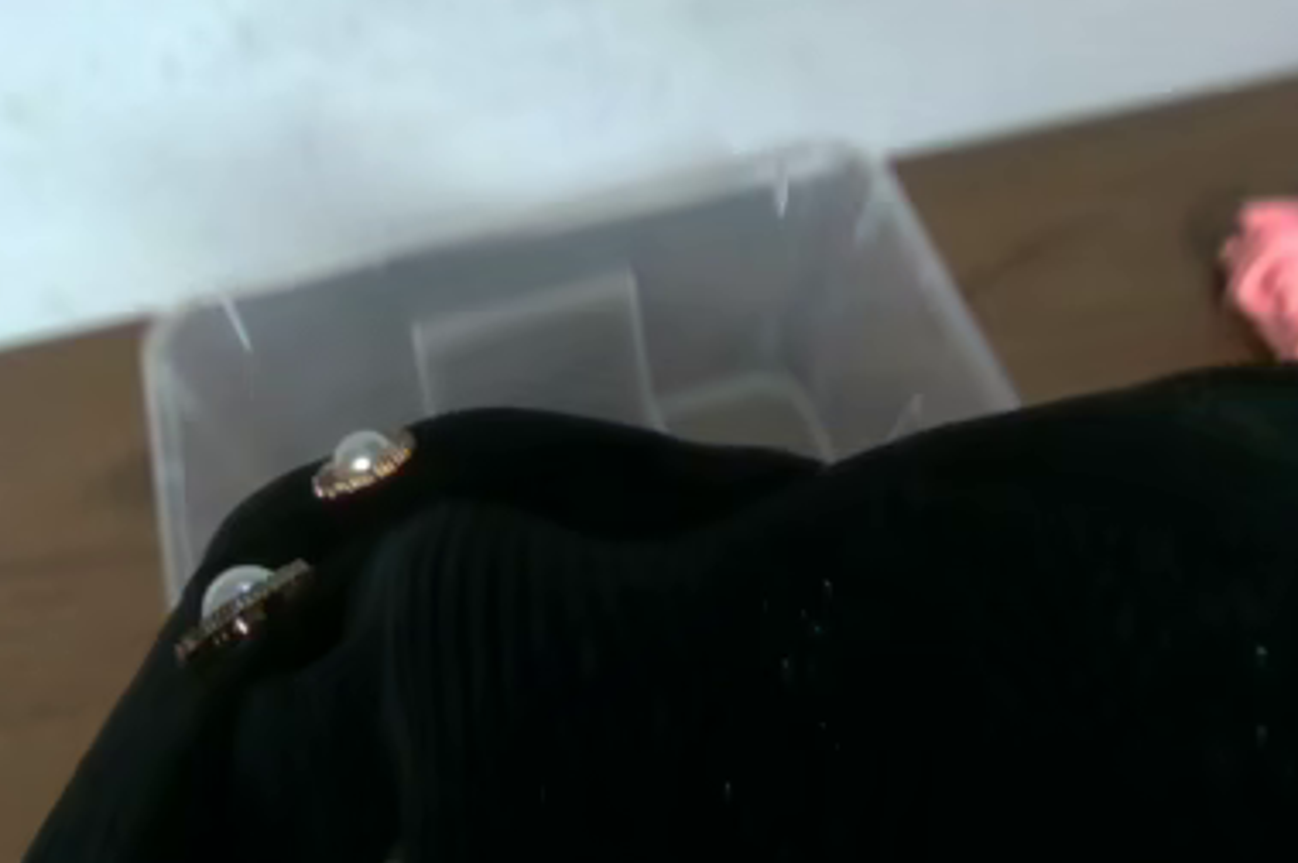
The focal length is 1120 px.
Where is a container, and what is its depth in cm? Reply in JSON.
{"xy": [724, 306], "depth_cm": 47.5}
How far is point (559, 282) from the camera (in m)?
0.438
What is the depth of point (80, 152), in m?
0.476
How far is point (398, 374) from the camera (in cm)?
45.4
